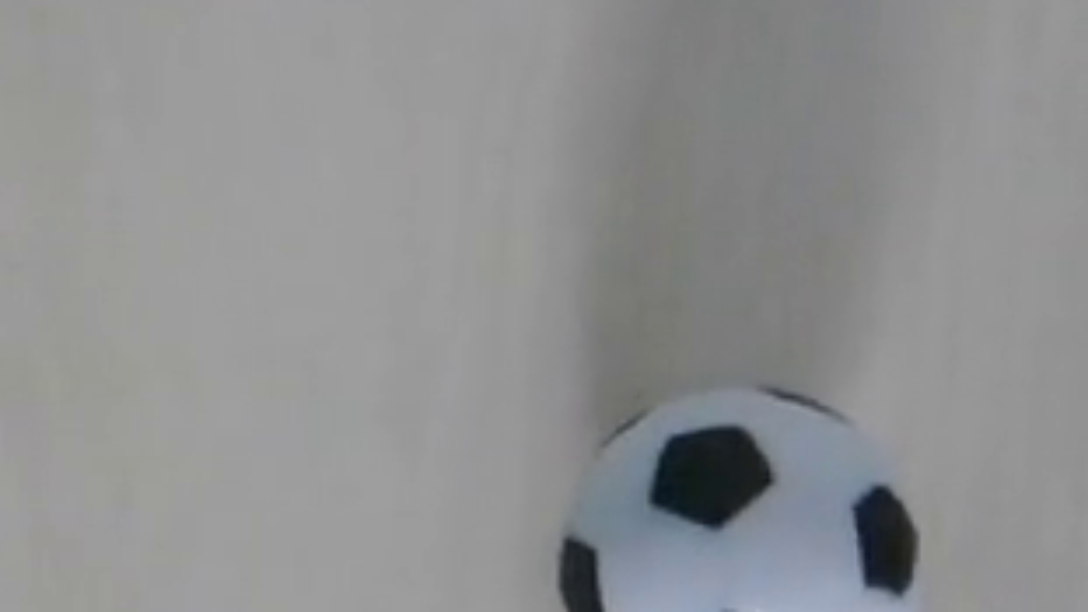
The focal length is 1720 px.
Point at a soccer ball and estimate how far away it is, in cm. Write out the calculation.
Pixel: (739, 543)
Opposite edges: (561, 566), (914, 566)
Size in the image = 914 − 561 = 353 px
Physical size ≈ 3.3 cm
Distance = focal length × physical size / size in the image = 1720 × 3.3 / 353 = 16.1 cm
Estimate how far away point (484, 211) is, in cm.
18.9
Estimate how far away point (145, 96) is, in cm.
18.7
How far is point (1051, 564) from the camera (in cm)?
19.4
